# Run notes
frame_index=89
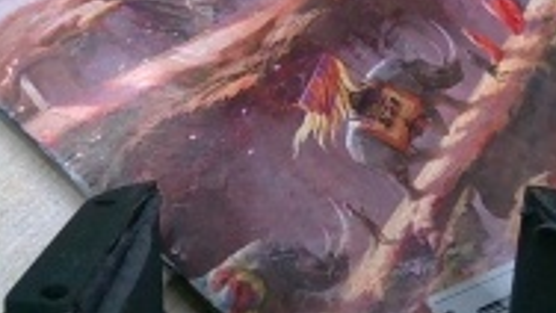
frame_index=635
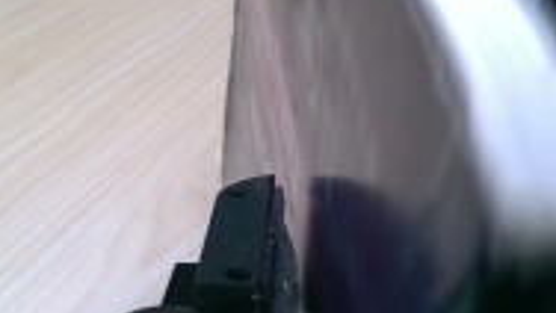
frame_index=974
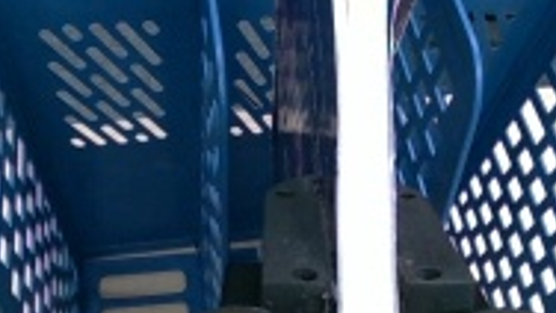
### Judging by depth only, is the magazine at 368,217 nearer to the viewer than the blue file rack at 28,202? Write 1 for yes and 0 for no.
1

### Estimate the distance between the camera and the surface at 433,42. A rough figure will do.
0.25 m

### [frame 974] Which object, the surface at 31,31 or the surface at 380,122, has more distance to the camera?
the surface at 31,31

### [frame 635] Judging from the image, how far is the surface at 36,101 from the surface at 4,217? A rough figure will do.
0.10 m

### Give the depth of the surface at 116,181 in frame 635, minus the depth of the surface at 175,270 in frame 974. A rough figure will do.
-0.06 m

